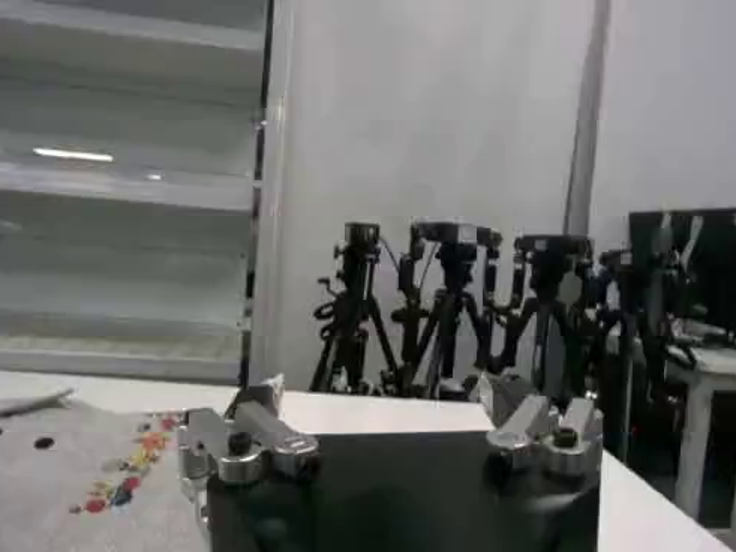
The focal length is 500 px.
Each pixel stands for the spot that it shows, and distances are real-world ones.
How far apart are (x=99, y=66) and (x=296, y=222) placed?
67.9cm

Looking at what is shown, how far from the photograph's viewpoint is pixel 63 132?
1372mm

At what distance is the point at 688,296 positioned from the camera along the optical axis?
1.52 metres

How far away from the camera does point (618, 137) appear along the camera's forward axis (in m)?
1.81

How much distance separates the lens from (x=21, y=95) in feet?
4.43

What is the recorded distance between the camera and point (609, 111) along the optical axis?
180.3cm

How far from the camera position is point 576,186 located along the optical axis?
5.886 ft

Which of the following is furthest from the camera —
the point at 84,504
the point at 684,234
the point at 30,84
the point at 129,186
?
the point at 684,234

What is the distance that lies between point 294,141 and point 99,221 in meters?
0.63

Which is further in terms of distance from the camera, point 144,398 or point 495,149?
point 495,149

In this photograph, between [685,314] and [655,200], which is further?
[655,200]

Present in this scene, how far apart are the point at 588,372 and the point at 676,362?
206mm

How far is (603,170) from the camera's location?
5.937 ft

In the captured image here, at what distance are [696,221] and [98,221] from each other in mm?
1727

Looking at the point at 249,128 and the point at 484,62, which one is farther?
the point at 484,62

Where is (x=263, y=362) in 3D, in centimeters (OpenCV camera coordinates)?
(-32.4, 26.7, 153.6)

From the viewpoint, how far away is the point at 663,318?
1.26m

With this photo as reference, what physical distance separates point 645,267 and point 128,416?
4.254ft

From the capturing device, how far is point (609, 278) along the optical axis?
1409 mm

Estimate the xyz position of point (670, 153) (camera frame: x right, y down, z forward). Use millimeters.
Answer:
(1136, -457, 1841)

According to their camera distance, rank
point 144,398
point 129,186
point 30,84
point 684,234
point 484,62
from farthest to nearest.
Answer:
point 484,62 > point 684,234 > point 30,84 > point 129,186 > point 144,398

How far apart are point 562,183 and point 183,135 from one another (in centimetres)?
129.4

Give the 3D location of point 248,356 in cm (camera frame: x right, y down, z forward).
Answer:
(-23.2, 15.5, 96.2)
